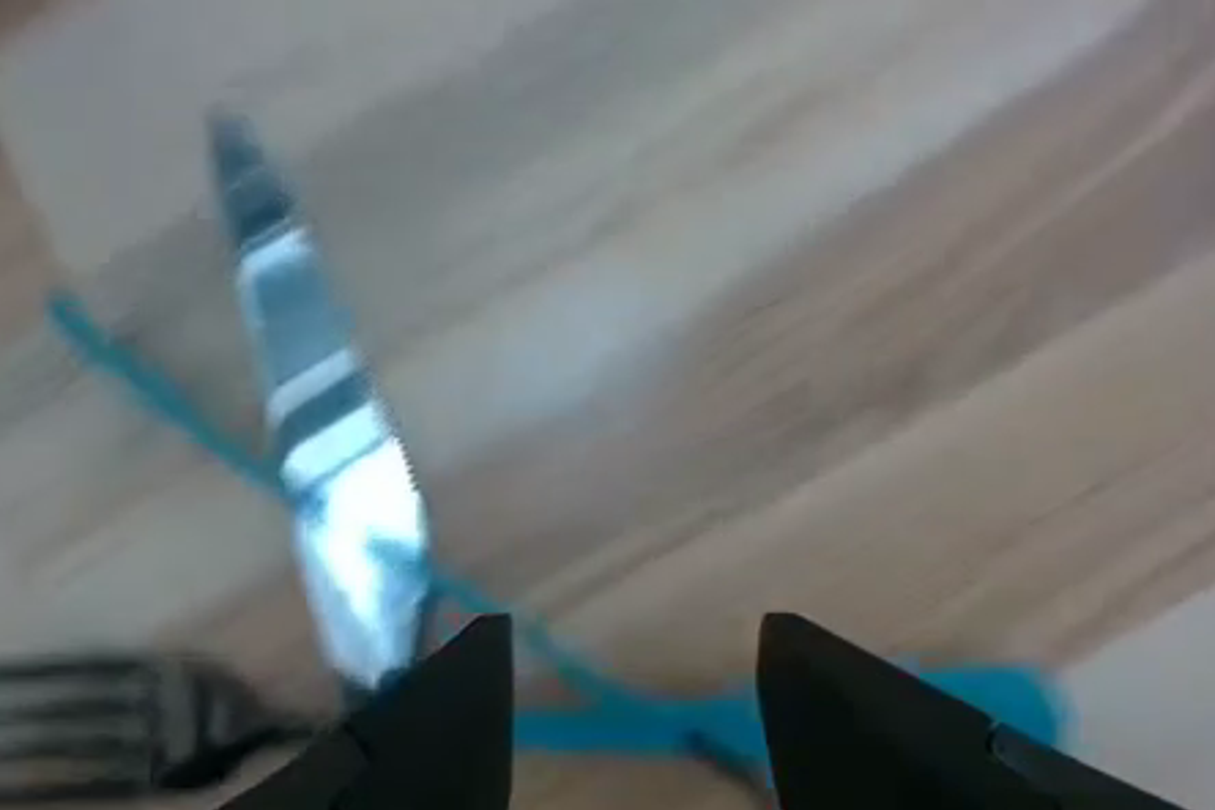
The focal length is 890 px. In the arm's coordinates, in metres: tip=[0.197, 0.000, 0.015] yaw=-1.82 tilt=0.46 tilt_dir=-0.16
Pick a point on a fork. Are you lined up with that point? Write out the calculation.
Fork: pixel (4, 726)
Going straight down, the gripper lands at: (631, 644)
Error right in the picture ≈ -0.099 m
Error up in the picture ≈ -0.013 m
Picture right, in the arm's axes = (cos(yaw), sin(yaw)) = (cos(-1.82), sin(-1.82)) = (-0.247, -0.969)
Picture up, in the arm's axes = (-sin(yaw), cos(yaw)) = (0.969, -0.247)
Move = error right * picture right + error up * picture up = -0.099 * (-0.247, -0.969) + (-0.013) * (0.969, -0.247) = (0.012, 0.099) m
New position = tip + move = (0.197, 0.000) + (0.012, 0.099) = (0.209, 0.099) m
Distance to move = sqrt(0.012^2 + 0.099^2) = 0.100 m
Lined up (within 0.02 m)? 0.100 >= 0.02, so no
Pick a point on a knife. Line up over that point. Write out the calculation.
Knife: pixel (324, 436)
Going straight down, the gripper lands at: (631, 644)
Error right in the picture ≈ -0.049 m
Error up in the picture ≈ 0.033 m
Picture right, in the arm's axes = (cos(yaw), sin(yaw)) = (cos(-1.82), sin(-1.82)) = (-0.247, -0.969)
Picture up, in the arm's axes = (-sin(yaw), cos(yaw)) = (0.969, -0.247)
Move = error right * picture right + error up * picture up = -0.049 * (-0.247, -0.969) + 0.033 * (0.969, -0.247) = (0.044, 0.039) m
New position = tip + move = (0.197, 0.000) + (0.044, 0.039) = (0.241, 0.039) m
Distance to move = sqrt(0.044^2 + 0.039^2) = 0.059 m
Lined up before the move (within 0.02 m)? 0.059 >= 0.02, so no
